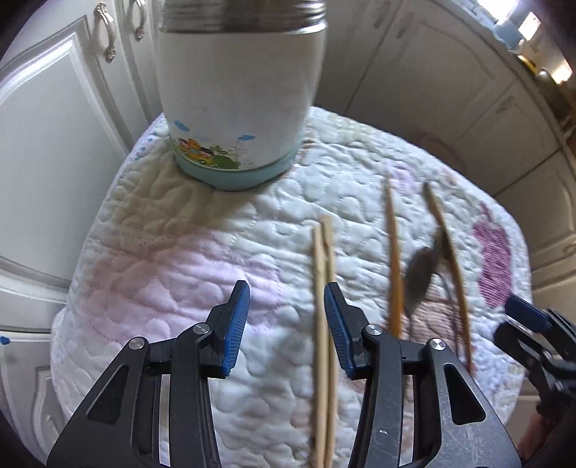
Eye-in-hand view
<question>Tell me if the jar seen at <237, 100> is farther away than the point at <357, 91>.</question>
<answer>Nope</answer>
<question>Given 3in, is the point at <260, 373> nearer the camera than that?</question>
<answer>Nope</answer>
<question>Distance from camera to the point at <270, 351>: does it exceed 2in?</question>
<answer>Yep</answer>
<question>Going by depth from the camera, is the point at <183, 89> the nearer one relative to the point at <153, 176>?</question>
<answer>Yep</answer>
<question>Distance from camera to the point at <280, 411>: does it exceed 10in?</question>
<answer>Nope</answer>
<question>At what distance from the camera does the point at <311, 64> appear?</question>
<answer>3.4in</answer>
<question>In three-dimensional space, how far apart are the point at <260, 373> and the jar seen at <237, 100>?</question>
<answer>5.9in</answer>
